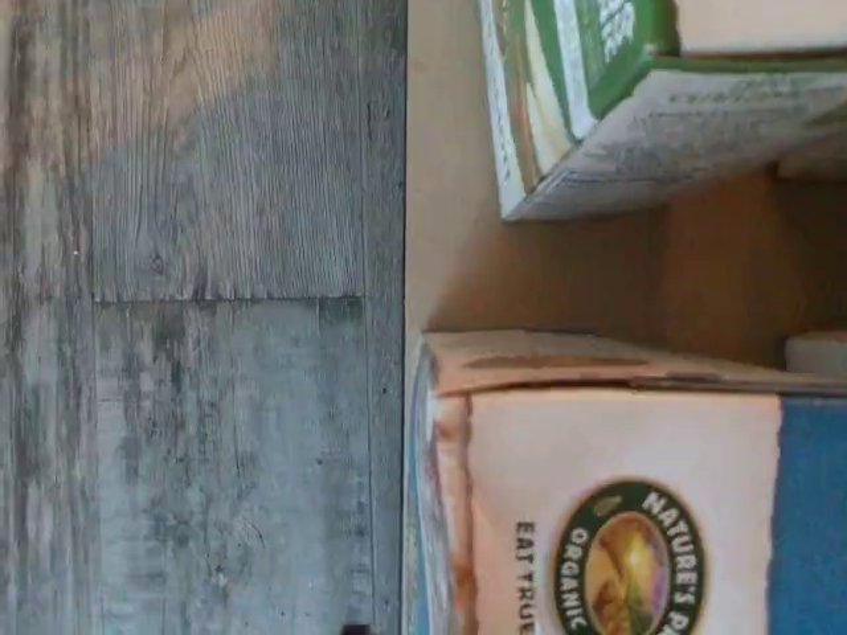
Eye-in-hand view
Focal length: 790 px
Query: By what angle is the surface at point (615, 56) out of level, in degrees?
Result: 89°
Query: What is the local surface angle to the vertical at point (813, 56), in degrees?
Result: 29°
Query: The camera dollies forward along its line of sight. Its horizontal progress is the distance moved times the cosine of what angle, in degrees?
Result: 88°
